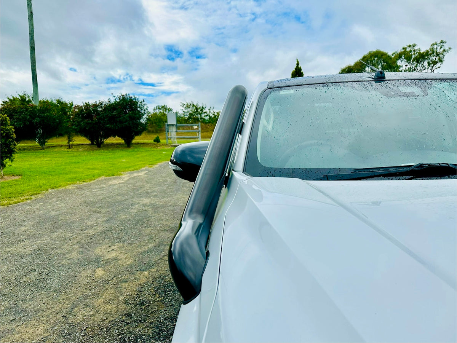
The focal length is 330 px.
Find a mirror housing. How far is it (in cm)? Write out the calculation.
Pixel: (188, 160)
Opposite edges: (176, 176), (202, 141)
Size in the image = sqrt((202 - 176)**2 + (176 - 141)**2) = 44 px
Real size ~ 22.0 cm
Distance from the camera = focal length * real size / size in the image = 330 * 22.0 / 44 = 165.0 cm
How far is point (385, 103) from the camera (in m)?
1.694
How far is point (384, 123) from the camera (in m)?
1.676
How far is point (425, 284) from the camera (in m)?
1.447
